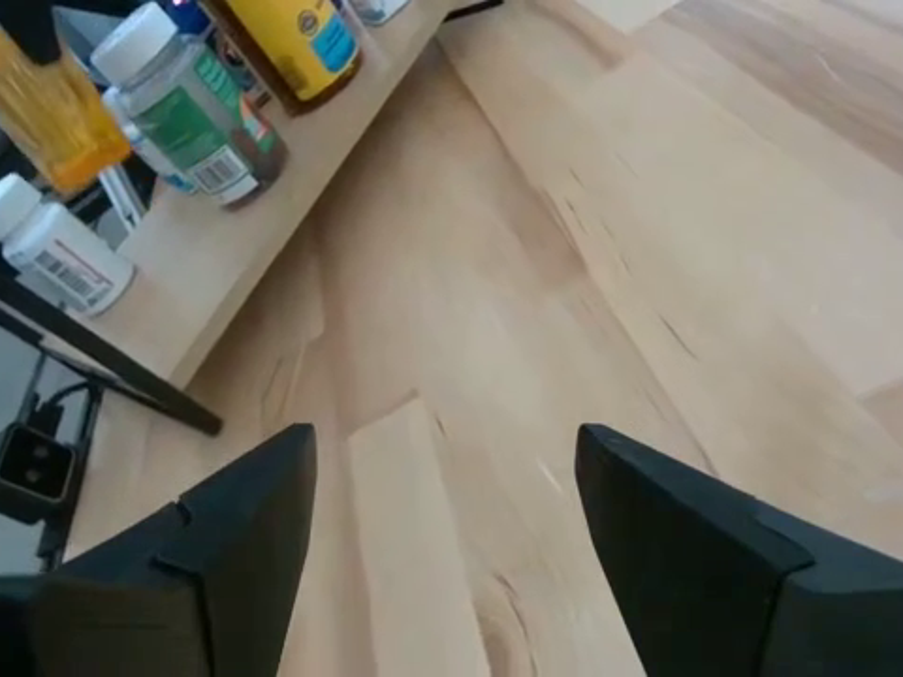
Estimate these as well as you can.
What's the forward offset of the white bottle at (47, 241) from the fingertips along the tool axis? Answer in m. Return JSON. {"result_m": 0.284}
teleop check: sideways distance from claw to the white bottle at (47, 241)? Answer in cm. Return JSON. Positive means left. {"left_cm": 23.1}
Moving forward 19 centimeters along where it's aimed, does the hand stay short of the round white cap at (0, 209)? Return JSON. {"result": true}
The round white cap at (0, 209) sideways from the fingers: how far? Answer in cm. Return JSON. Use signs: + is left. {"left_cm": 25.0}
